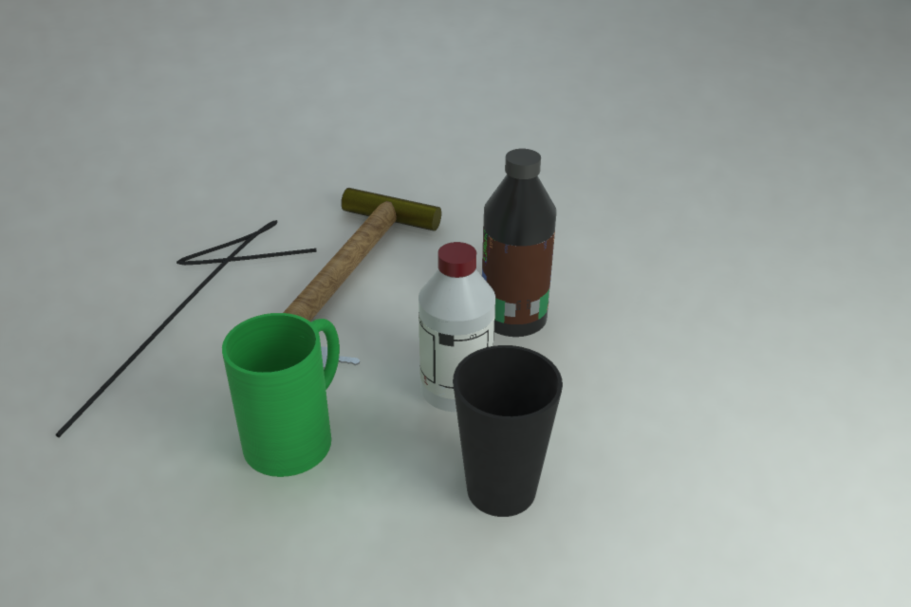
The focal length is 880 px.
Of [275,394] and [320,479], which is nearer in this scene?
[275,394]

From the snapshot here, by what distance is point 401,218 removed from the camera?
37.62 inches

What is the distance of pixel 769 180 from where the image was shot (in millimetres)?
1052

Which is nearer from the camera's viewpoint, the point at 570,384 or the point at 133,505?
the point at 133,505

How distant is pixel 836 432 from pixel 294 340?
1.467 feet

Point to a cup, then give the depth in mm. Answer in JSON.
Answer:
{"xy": [505, 441], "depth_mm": 591}

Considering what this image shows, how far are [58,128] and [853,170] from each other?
3.317 feet

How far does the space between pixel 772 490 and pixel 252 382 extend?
40.0cm

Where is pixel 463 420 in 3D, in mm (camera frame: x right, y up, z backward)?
(6, -80, -601)

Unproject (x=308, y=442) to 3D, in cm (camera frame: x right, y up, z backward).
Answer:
(-11.2, -10.6, -67.2)

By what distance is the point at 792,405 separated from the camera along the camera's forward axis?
74.8cm

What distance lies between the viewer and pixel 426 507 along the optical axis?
2.162 feet

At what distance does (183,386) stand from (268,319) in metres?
0.143

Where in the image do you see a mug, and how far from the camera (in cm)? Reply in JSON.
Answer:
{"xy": [282, 398], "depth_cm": 63.3}

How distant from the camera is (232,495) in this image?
667 millimetres

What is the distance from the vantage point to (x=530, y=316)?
2.645 ft

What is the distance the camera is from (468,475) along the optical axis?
0.643 meters

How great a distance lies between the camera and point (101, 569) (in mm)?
615

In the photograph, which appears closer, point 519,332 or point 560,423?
point 560,423
